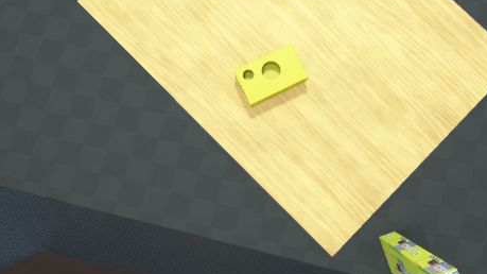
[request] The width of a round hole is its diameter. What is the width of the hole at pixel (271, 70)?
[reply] Around 2.0 cm.
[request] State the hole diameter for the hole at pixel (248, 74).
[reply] Around 1.2 cm.
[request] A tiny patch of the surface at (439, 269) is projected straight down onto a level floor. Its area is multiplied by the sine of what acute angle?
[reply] Around 1 deg.
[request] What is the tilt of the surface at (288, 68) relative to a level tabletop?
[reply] Around 0 deg.
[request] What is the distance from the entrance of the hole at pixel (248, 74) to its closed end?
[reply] Around 1.4 cm.
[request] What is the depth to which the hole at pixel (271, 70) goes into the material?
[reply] Around 1.5 cm.
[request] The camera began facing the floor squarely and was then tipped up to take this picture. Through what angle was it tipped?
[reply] Around 4 deg.
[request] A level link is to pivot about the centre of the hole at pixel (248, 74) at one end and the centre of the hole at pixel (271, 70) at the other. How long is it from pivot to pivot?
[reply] Around 2.4 cm.
